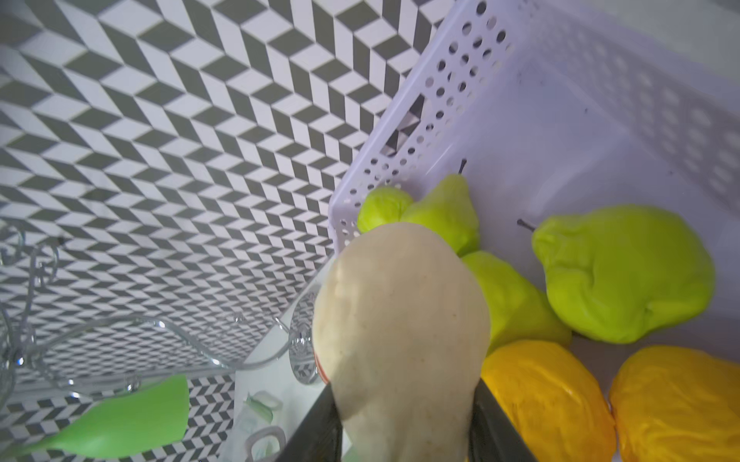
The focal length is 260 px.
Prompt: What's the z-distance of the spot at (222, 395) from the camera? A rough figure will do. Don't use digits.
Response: Seventy-eight centimetres.

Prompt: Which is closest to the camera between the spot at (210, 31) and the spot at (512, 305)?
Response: The spot at (512, 305).

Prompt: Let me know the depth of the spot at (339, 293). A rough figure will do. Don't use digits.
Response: Eight centimetres.

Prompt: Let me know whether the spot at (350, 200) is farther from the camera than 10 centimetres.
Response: Yes.

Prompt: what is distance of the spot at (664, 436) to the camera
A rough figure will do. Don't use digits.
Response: Ten centimetres.

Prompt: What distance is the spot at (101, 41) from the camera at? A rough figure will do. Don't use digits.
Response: Twenty centimetres.

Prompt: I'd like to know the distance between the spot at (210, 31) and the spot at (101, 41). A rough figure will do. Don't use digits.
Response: Eight centimetres.

